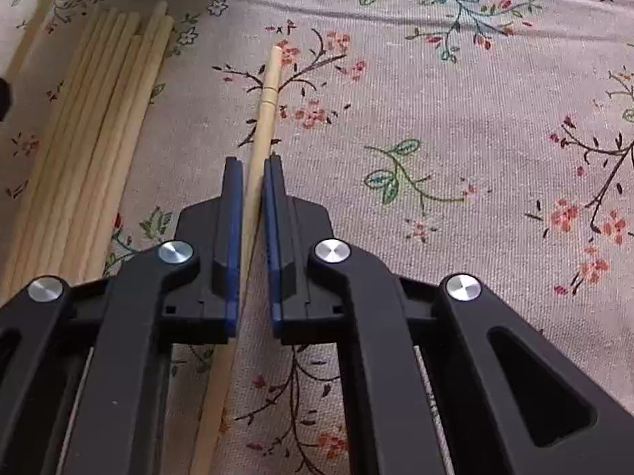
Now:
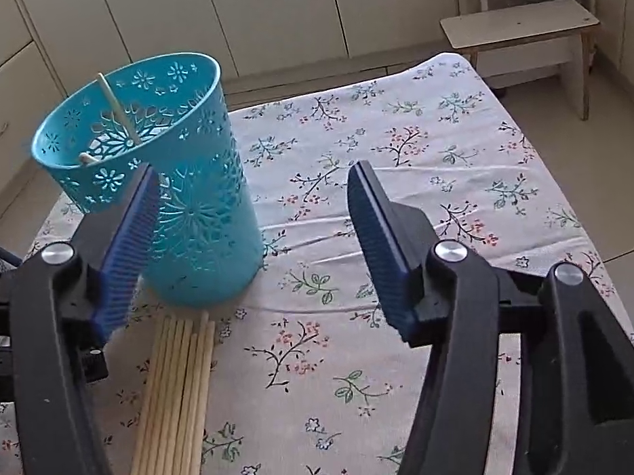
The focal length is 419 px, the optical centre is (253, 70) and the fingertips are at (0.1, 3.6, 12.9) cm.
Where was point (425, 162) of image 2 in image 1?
out of view
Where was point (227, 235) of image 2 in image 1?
out of view
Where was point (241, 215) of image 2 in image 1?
out of view
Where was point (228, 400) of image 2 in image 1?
[171, 158]
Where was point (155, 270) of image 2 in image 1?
out of view
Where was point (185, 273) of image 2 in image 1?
out of view
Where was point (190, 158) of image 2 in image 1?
out of view
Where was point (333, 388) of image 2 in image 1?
[362, 168]
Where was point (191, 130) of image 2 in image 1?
out of view
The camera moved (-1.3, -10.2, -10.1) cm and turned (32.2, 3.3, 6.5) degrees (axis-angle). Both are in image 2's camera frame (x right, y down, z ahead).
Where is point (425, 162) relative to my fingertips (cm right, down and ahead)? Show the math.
Same point in image 1: out of view, so can't triangulate
Estimated depth ≈ 33.9 cm
Right of the camera ≈ 15.0 cm
Down from the camera ≈ 8.0 cm
Offset = (right, down, depth) - fingertips = (15.0, 8.0, 33.9) - (0.1, 3.6, 12.9) = (14.9, 4.4, 21.0) cm
Would closing now pinch that exact spot? no
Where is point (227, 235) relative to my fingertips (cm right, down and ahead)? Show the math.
Same point in image 1: out of view, so can't triangulate
Estimated depth ≈ 26.2 cm
Right of the camera ≈ -1.8 cm
Down from the camera ≈ 10.9 cm
Offset = (right, down, depth) - fingertips = (-1.8, 10.9, 26.2) - (0.1, 3.6, 12.9) = (-1.9, 7.3, 13.3) cm
Would closing now pinch that exact spot? no
